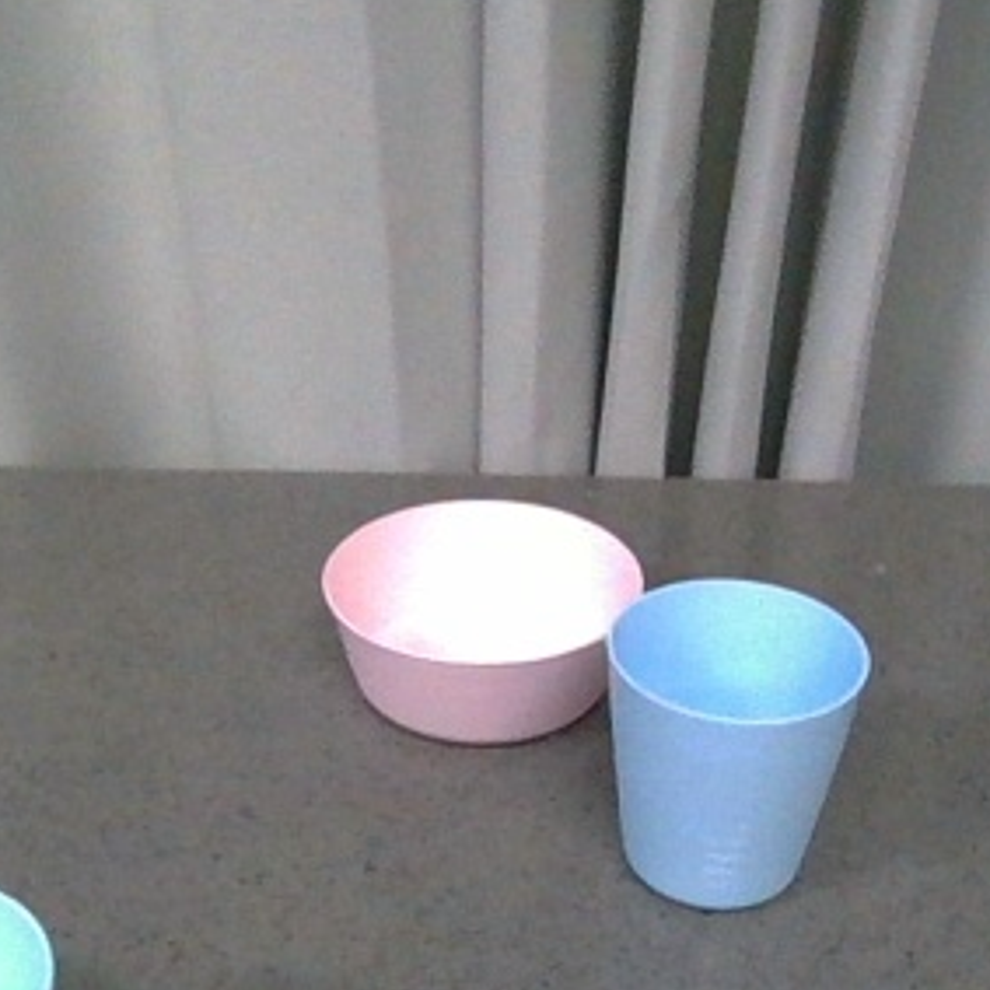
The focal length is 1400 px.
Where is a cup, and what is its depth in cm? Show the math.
Location: (739, 676)
Endpoints: (739, 582), (739, 907)
Size in pixels = 907 - 582 = 325 px
Physical size ≈ 10.3 cm
Distance from the camera = focal length × physical size / size in pixels = 1400 × 10.3 / 325 = 44.4 cm
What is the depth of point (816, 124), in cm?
61.0
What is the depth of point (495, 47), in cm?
57.9
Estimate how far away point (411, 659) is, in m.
0.49
